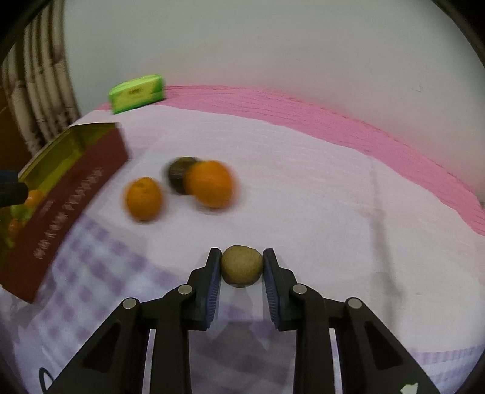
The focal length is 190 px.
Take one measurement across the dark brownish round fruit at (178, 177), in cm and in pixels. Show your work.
True span ≈ 3.3 cm
Endpoints: (174, 191), (185, 156)
Apparent span = √((185 - 174)² + (191 - 156)²) = 37 px
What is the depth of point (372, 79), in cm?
23.6
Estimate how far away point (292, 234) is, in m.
0.141
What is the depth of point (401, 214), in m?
0.154
